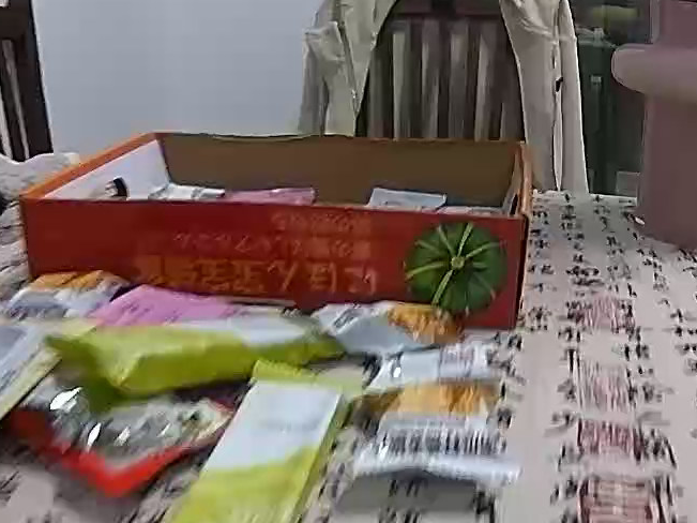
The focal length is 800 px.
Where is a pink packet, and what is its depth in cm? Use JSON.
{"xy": [160, 301], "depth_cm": 43.5}
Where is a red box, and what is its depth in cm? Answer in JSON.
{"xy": [332, 249], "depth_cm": 44.8}
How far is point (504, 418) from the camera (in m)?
0.36
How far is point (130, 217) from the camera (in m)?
0.46
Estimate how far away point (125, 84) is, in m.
1.68
